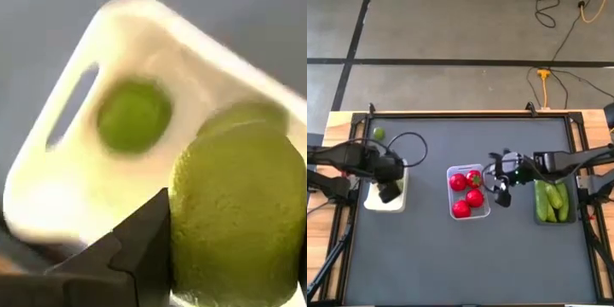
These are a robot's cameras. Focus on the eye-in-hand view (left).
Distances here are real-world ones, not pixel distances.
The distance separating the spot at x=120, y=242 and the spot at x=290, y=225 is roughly 4.0 centimetres.
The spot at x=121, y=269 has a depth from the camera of 6.2 centimetres.
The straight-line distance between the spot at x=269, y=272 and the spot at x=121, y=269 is 3.9 centimetres.
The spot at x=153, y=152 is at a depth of 25.5 centimetres.
